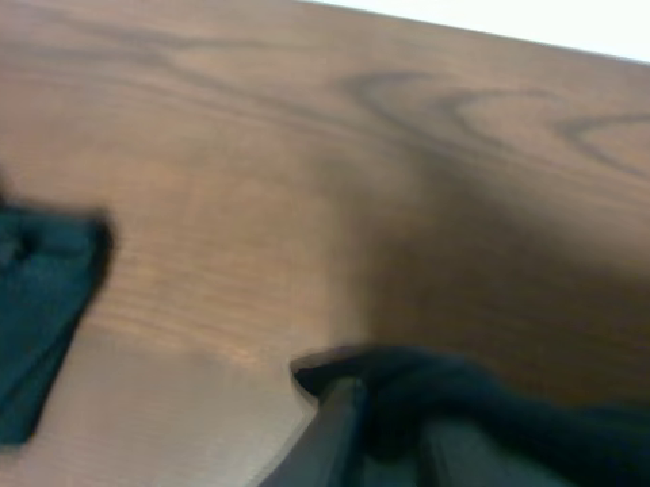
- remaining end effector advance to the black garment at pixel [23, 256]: 19 cm
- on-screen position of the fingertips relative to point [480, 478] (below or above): above
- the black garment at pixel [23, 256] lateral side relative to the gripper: left
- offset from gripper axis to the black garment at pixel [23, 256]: left 24 cm, down 6 cm
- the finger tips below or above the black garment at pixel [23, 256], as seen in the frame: below
